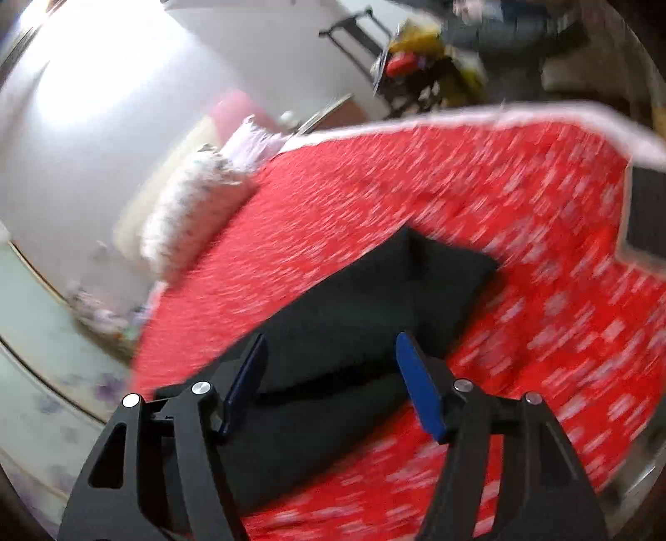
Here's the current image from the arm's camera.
| depth reading for the pants at (x=374, y=283) | 22.3 cm |
| depth reading for the spot at pixel (x=185, y=125) | 137.3 cm |
| depth reading for the bed cover at (x=520, y=187) | 17.2 cm |
| depth reading for the spot at pixel (x=225, y=212) | 104.7 cm |
